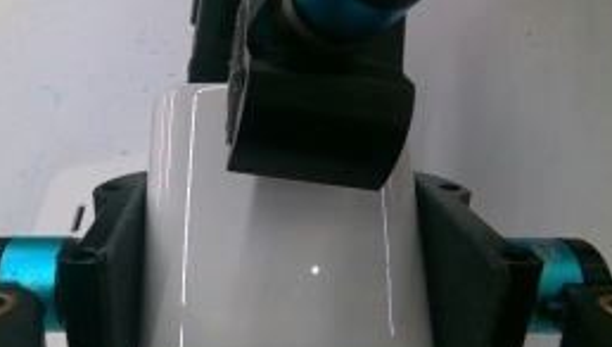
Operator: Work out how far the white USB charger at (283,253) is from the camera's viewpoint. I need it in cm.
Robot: 7.7 centimeters.
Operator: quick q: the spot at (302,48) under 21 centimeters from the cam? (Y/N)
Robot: Y.
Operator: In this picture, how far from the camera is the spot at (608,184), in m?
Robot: 0.171 meters.
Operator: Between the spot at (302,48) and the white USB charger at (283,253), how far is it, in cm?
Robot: 3.6 centimeters.
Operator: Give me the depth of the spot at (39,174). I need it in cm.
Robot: 30.3 centimeters.
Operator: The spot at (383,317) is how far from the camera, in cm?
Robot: 7.9 centimeters.
